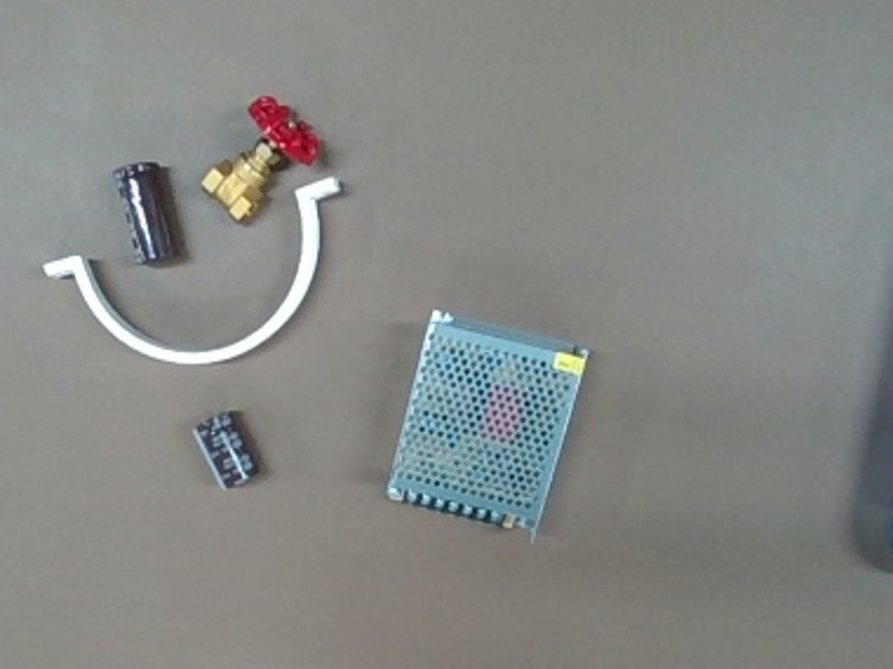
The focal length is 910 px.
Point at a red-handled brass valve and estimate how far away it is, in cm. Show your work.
Pixel: (238, 181)
Edges: (216, 199), (298, 117)
Size in pixels = √((298 − 216)² + (199 − 117)²) = 116 px
Physical size ≈ 7.2 cm
Depth = focal length × physical size ÷ size in pixels = 910 × 7.2 ÷ 116 = 56.5 cm
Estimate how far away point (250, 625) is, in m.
0.654
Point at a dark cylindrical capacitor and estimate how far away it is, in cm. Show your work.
Pixel: (139, 181)
Edges: (135, 162), (163, 262)
Size in pixels = √((163 − 135)² + (262 − 162)²) = 104 px
Physical size ≈ 6.3 cm
Depth = focal length × physical size ÷ size in pixels = 910 × 6.3 ÷ 104 = 55.1 cm
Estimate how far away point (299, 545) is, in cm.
64.0
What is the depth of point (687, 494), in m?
0.619
